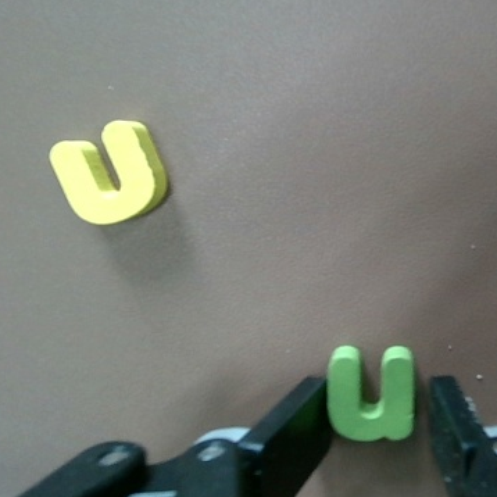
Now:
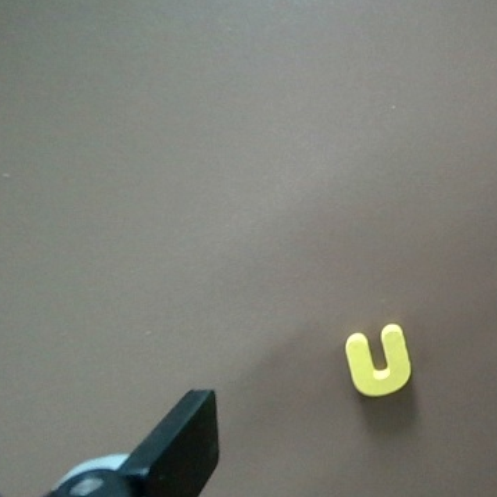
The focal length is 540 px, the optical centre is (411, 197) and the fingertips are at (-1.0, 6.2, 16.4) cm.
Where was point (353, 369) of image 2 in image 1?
[67, 190]
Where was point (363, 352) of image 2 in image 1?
[79, 167]
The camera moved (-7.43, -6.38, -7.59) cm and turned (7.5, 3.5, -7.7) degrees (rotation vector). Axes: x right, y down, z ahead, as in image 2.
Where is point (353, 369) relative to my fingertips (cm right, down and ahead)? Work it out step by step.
Match in image 1: (67, 190)
Lens distortion: small
Corrected for the turn = (67, 190) rotated by (-7.5, -3.5, 7.7) degrees = (18, 211)
Parallax in x = 18 - 353 = -335 px
Pixels from centre = 18 - 411 = -393 px
Depth = (focal length * move right - pixels from centre * move ahead) / parallax = (540 * (-7.43) - (-393) * (-7.59)) / (-335) = (-4012.2 - 2982.87) / (-335) = -6995.07 / (-335) = 20.9 cm
Right of the camera = (x - centre x) * depth / focal length = (353 - 411) * 20.9 / 540 = -2.2 cm
Down from the camera = (y - centre y) * depth / focal length = (369 - 197) * 20.9 / 540 = 6.7 cm
From the fingertips = (right, down, depth) - fingertips = (-2.2, 6.7, 20.9) - (-1.0, 6.2, 16.4) = (-1.2, 0.5, 4.5) cm
If I closed now, would that point be between the fingertips? no
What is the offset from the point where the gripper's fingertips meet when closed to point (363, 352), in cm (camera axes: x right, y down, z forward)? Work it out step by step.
Match in image 1: (79, 167)
Lens distortion: small
Corrected for the turn = (79, 167) rotated by (-7.5, -3.5, 7.7) degrees = (36, 190)
Parallax in x = 36 - 363 = -327 px
Pixels from centre = 36 - 411 = -375 px
Depth = (focal length * move right - pixels from centre * move ahead) / parallax = (540 * (-7.43) - (-375) * (-7.59)) / (-327) = (-4012.2 - 2846.25) / (-327) = -6858.45 / (-327) = 21.0 cm
Right of the camera = (x - centre x) * depth / focal length = (363 - 411) * 21.0 / 540 = -1.9 cm
Down from the camera = (y - centre y) * depth / focal length = (352 - 197) * 21.0 / 540 = 6.0 cm
From the fingertips = (right, down, depth) - fingertips = (-1.9, 6.0, 21.0) - (-1.0, 6.2, 16.4) = (-0.9, -0.2, 4.6) cm
If I closed now, would that point be between the fingertips? no
